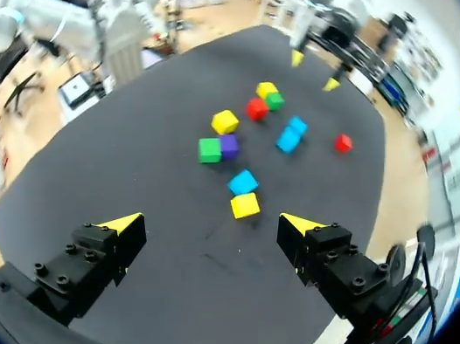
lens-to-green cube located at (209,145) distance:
0.292 m
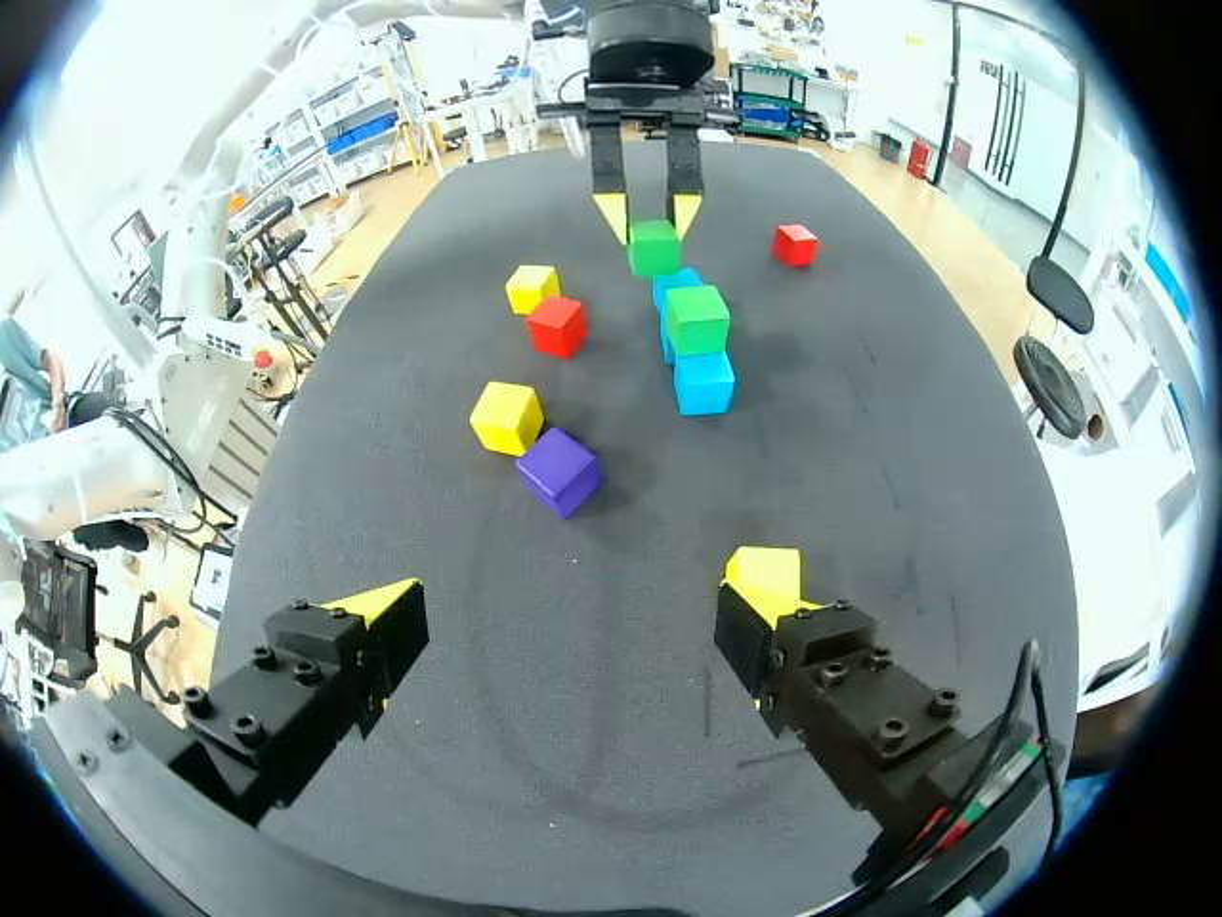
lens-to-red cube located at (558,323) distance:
0.257 m
